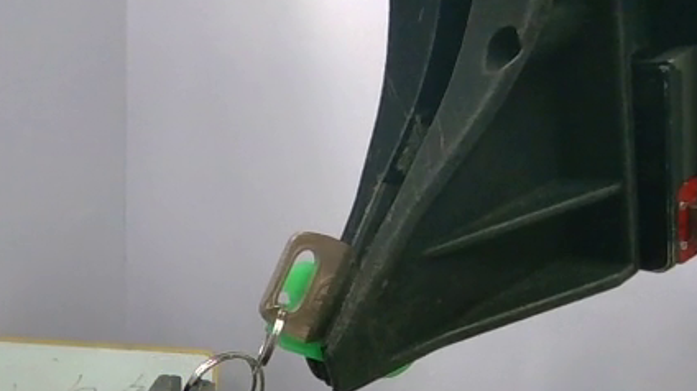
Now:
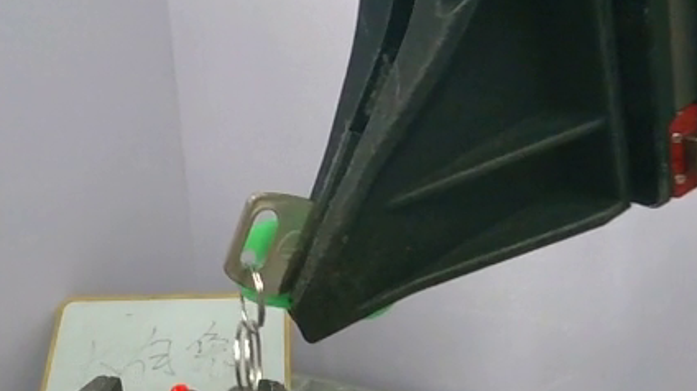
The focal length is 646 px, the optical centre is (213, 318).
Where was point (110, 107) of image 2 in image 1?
[59, 152]
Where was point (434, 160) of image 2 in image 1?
moved
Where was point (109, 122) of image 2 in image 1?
[56, 166]
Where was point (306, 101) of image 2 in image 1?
[251, 168]
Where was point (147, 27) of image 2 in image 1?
[103, 81]
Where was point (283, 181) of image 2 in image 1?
[222, 243]
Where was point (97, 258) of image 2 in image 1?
[28, 300]
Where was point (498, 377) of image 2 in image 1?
out of view
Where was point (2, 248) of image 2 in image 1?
out of view
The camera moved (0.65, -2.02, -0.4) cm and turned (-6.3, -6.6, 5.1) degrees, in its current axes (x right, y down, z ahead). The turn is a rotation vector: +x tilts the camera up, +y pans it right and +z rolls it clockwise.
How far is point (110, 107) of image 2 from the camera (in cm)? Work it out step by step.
Match in image 1: (59, 152)
Lens distortion: small
Corrected for the turn = (59, 152) rotated by (6.3, 6.6, -5.1) degrees = (115, 90)
Shift in y = 90 − 107 = -17 px
Pixels from centre = 90 − 318 = -228 px
Depth = (focal length × move down − pixels from centre × move ahead) ÷ shift = (646 × (-2.02) − (-228) × (-0.4)) ÷ (-17) = (-1304.92 − 91.2) ÷ (-17) = -1396.12 ÷ (-17) = 82.1 cm
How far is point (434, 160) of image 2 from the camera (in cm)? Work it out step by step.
Match in image 1: it moved, so can't triangulate
Depth ≈ 14.3 cm
